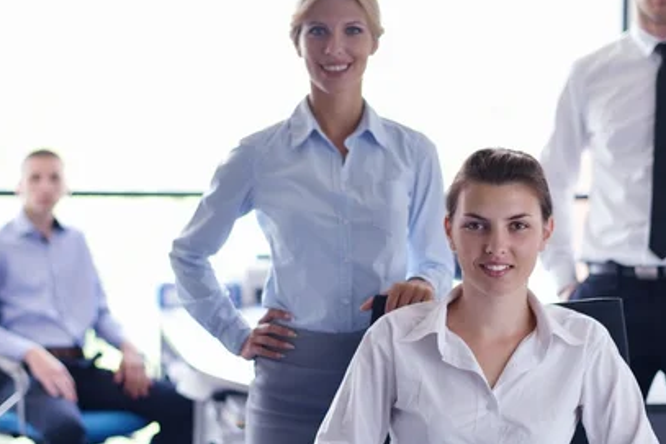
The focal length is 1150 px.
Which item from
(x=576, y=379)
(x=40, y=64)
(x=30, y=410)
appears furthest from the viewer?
(x=40, y=64)

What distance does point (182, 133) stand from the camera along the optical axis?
4.96m

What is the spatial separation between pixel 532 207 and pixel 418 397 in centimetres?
37

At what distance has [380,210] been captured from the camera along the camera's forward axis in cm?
214

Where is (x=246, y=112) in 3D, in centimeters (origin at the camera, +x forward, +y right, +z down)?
(500, -38, -48)

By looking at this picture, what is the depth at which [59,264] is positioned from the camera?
4.14 m

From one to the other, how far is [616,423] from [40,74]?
355 cm

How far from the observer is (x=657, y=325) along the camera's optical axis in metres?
2.49

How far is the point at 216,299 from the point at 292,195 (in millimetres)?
298

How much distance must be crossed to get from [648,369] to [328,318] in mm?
810

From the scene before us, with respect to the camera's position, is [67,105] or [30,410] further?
[67,105]

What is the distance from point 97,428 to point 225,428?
815mm

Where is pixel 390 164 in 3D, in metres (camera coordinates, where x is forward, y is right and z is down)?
(2.18, 0.11, -0.11)

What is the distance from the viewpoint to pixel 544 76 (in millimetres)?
5245

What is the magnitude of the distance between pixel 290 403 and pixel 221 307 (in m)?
0.29

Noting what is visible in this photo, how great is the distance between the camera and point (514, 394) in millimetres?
1892

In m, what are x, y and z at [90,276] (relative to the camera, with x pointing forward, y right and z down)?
(4.21, -0.89, 0.20)

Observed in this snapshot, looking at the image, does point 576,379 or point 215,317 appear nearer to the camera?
point 576,379

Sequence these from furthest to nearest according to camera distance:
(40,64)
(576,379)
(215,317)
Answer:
(40,64)
(215,317)
(576,379)

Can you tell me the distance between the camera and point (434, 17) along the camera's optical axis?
5.13m

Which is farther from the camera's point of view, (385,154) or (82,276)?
(82,276)

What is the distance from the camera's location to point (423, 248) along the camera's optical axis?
2.27 m

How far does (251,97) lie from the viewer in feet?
16.4
